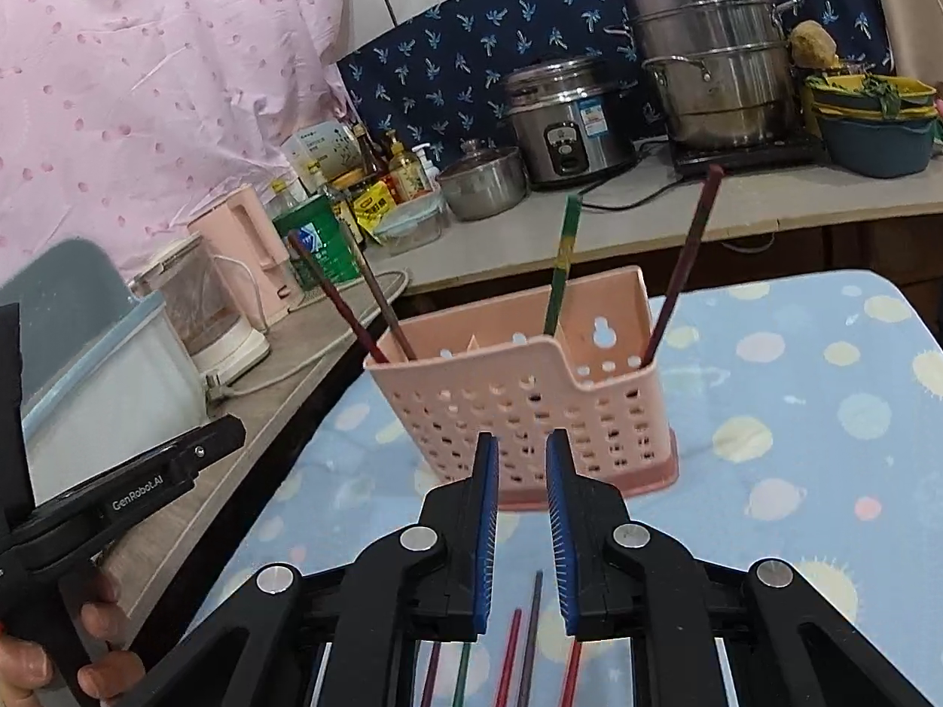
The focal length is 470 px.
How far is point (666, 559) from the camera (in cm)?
7.0
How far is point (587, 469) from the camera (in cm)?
30.9
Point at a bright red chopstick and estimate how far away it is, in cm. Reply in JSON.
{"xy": [514, 627], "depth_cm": 25.4}
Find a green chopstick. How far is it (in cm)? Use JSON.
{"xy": [556, 277], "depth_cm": 24.3}
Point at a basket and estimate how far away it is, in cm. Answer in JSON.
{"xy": [502, 379], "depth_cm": 27.5}
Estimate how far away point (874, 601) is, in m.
0.173
